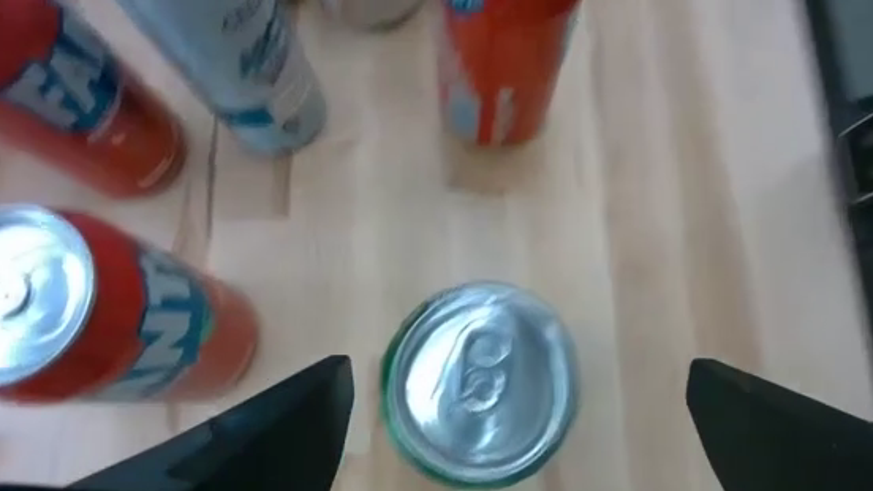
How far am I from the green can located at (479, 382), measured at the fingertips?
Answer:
Something like 3.9 cm.
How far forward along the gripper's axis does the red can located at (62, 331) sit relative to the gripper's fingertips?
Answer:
Close to 3.9 cm.
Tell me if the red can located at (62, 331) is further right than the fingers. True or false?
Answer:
False.
